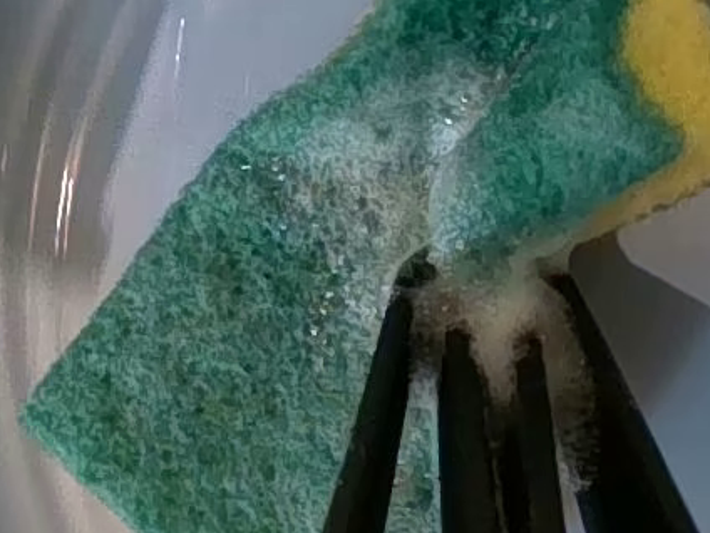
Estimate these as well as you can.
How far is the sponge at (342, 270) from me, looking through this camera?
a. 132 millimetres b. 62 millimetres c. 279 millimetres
a.
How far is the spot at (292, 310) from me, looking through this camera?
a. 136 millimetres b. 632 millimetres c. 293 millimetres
a.
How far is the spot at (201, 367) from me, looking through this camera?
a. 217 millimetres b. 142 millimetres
b.
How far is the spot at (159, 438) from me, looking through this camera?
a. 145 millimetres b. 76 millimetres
a.
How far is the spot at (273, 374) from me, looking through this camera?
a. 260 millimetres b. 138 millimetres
b.
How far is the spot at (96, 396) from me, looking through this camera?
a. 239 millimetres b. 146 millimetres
b.
